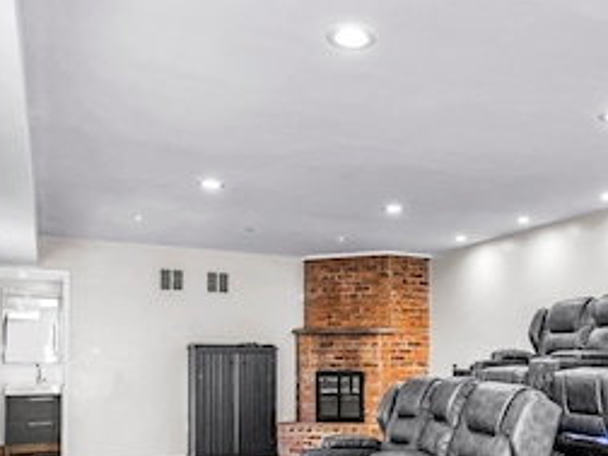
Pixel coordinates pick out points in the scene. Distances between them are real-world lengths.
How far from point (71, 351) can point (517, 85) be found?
5.98 metres

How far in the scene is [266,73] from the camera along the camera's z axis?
3.23m

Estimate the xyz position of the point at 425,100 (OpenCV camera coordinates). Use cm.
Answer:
(61, -61, 341)

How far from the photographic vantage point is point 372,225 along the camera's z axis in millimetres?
6498

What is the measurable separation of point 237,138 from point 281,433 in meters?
4.65

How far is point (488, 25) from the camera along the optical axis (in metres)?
2.64

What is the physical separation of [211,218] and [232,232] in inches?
28.3

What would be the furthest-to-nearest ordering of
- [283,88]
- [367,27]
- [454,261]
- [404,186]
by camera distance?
[454,261] → [404,186] → [283,88] → [367,27]

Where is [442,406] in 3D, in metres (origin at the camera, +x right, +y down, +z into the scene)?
(0.90, 1.16, 4.28)

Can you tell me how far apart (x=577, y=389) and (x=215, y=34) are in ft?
9.32

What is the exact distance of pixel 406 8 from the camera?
257 centimetres

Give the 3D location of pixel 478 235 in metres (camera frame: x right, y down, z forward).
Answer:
(1.79, 0.07, 6.85)

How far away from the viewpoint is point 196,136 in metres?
4.15

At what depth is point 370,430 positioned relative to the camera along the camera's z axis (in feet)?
25.2

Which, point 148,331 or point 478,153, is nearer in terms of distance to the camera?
point 478,153

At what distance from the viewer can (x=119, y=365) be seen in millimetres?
7844

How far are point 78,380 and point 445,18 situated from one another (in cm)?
628

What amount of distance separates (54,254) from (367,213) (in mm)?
3670

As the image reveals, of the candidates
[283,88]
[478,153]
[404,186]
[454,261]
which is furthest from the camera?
[454,261]

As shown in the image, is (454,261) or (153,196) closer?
(153,196)

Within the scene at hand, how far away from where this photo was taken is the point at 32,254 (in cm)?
688

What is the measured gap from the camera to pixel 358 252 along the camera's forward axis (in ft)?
26.7

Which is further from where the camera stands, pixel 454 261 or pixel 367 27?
pixel 454 261
